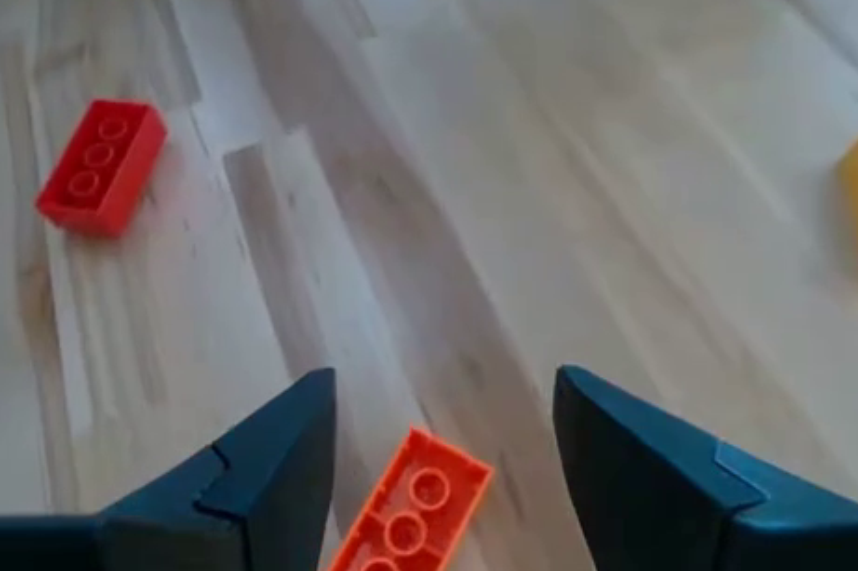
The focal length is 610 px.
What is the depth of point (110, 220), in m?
0.26
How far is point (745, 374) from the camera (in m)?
0.23
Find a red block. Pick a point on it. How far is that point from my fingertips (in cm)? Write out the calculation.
Where the fingertips would meet: at (453, 392), depth ≈ 10.9 cm
Red block: at (88, 201), depth ≈ 26.1 cm
Forward = object depth - fingertip depth = 26.1 - 10.9 = 15.2 cm
Right of the fingertips ≈ -14.4 cm
Down from the fingertips ≈ -5.7 cm
Straight-line distance = √(forward² + right² + down²) = √(15.2² + (-14.4)² + (-5.7)²) = 21.7 cm
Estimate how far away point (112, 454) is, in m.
0.23
